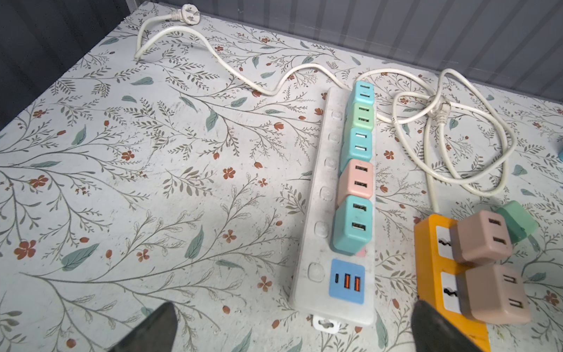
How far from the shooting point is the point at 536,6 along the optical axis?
1.296 feet

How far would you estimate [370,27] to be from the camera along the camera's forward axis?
48.4 cm

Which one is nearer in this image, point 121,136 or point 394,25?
point 121,136

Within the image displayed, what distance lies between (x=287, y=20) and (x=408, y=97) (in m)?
0.294

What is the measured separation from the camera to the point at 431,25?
455 millimetres

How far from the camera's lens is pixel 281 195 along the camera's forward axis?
29.9cm

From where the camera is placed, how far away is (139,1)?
20.17 inches

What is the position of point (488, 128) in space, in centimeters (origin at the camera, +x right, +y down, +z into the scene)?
(36.9, -8.0, 40.4)

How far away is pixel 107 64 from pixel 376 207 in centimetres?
45.8

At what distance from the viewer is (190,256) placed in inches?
9.97

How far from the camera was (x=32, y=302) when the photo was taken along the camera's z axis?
0.729ft

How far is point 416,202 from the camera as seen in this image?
0.312 metres

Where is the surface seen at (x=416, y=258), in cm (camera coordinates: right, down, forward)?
(15.9, 9.1, 26.9)

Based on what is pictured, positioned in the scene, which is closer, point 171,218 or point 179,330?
point 179,330

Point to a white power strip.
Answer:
(320, 196)

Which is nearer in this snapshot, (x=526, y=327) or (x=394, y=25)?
(x=526, y=327)

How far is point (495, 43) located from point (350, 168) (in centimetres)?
47.9

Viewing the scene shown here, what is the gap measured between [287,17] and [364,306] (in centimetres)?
52.3

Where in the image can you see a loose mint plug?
(515,221)
